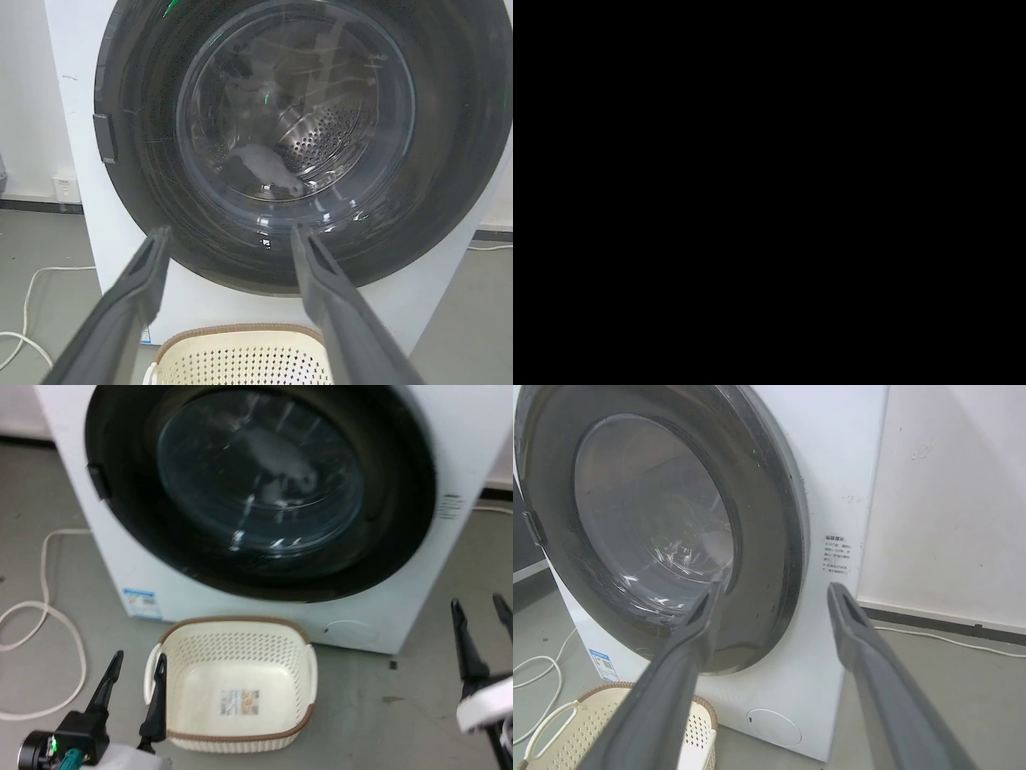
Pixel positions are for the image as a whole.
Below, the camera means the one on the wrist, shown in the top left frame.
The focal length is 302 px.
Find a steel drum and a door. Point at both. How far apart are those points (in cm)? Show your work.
Steel drum: at (324, 135), depth: about 43.7 cm
Door: at (459, 123), depth: about 33.7 cm
Offset in the image plane: about 12.9 cm
Depth offset = 43.7 - 33.7 = 10.0 cm
Total distance = sqrt(offset in the image plane^2 + depth offset^2) = sqrt(12.9^2 + 10.0^2) = 16.3 cm
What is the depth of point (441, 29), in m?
0.302
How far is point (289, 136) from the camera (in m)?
0.445
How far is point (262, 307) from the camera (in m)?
0.550
